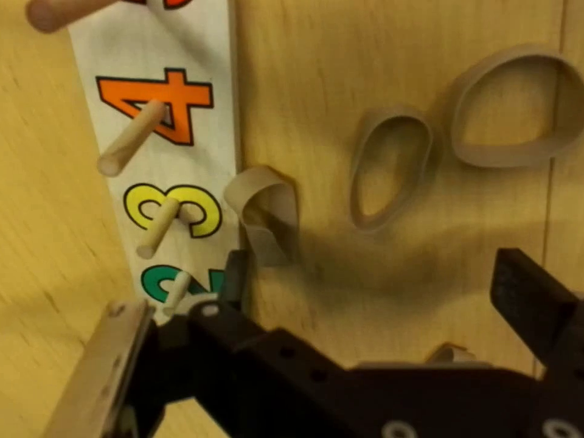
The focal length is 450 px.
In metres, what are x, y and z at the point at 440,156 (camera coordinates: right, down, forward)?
(0.055, -0.024, 0.166)

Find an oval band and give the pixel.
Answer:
(371, 222)

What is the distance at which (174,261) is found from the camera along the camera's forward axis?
0.658 feet

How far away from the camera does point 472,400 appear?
0.084 metres

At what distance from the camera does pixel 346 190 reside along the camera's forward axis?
0.590ft

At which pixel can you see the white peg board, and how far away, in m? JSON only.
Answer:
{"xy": [217, 151], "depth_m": 0.163}

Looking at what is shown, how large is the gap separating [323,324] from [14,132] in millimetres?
165

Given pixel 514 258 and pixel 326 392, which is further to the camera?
pixel 514 258

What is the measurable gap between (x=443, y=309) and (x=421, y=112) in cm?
10.2

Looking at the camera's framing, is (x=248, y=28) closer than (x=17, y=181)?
Yes

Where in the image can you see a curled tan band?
(267,250)

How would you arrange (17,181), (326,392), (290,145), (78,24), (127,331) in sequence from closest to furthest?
(326,392)
(127,331)
(78,24)
(290,145)
(17,181)

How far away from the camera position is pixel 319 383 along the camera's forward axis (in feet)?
0.265

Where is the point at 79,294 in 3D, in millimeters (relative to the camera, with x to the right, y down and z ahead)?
(-114, 41, 242)

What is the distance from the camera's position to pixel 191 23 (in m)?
0.137

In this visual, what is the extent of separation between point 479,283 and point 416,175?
0.216ft

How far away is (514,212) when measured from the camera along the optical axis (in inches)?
6.93

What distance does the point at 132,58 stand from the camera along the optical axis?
146mm

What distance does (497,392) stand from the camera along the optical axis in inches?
3.39

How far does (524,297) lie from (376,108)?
79 mm

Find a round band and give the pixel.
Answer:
(502, 157)
